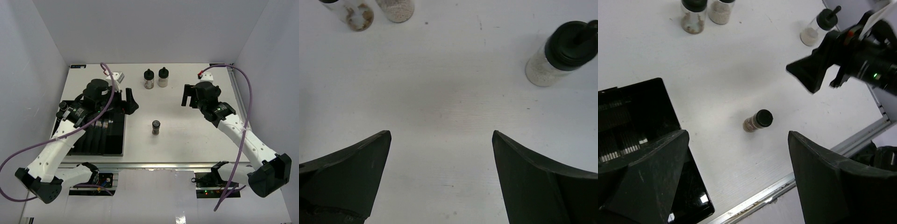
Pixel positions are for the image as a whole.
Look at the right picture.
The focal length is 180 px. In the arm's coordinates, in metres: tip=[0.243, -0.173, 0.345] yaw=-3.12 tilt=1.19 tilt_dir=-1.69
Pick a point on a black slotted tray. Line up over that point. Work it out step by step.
Black slotted tray: at (631, 117)
Where the gripper would land: (698, 156)
Gap right in the image ≈ -0.150 m
Gap up in the image ≈ 0.074 m
Image right, in the arm's axes = (cos(yaw), sin(yaw)) = (cos(-3.12), sin(-3.12)) = (-1.000, -0.022)
Image up, in the arm's axes = (-sin(yaw), cos(yaw)) = (0.022, -1.000)
Move = gap right × image right + gap up × image up = -0.150 × (-1.000, -0.022) + 0.074 × (0.022, -1.000) = (0.152, -0.071) m
Goal = tip + move = (0.243, -0.173) + (0.152, -0.071) = (0.395, -0.244) m
Length of the move = √(0.152² + (-0.071)²) = 0.168 m
Lined up before the move (within 0.02 m)? 0.168 ≥ 0.02, so no
